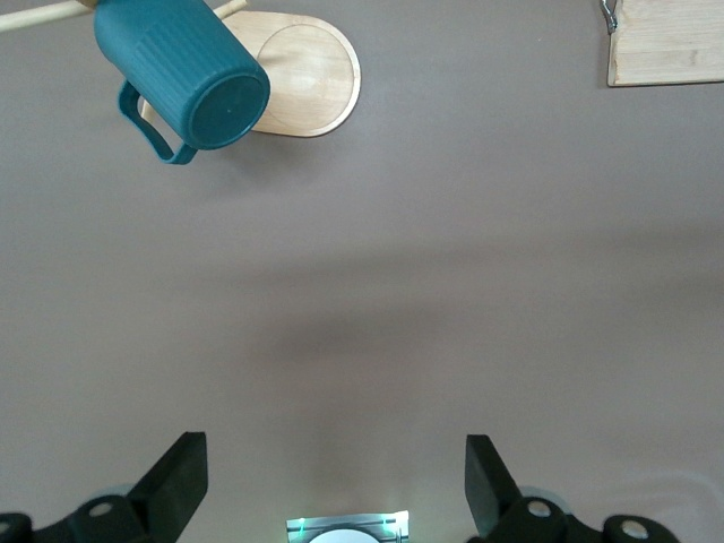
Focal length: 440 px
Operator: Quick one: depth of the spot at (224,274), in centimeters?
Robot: Its depth is about 60 centimeters.
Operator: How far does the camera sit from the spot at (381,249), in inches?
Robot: It's roughly 23 inches from the lens.
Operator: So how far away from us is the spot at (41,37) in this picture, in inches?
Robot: The camera is 20 inches from the spot at (41,37).
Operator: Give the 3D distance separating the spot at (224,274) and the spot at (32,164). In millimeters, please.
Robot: Approximately 273 millimeters.
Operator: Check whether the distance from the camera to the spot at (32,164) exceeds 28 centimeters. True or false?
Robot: true
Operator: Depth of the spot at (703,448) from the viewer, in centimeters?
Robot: Its depth is about 70 centimeters.
